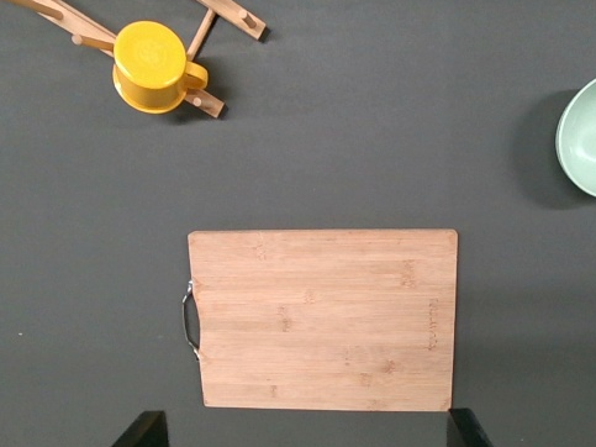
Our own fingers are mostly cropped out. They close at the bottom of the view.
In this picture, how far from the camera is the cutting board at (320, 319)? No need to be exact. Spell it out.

sixty-one centimetres

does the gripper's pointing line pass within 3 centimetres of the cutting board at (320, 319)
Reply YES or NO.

NO

